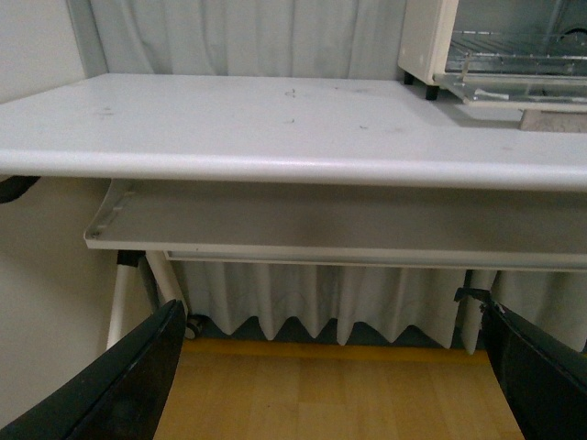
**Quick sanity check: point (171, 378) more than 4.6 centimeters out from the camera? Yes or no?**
Yes.

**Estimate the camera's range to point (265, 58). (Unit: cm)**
70.0 centimeters.

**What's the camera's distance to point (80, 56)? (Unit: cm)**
64.7 centimeters.

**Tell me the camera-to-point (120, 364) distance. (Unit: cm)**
7.3 centimeters.

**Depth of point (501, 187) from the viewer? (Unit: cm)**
35.5 centimeters.

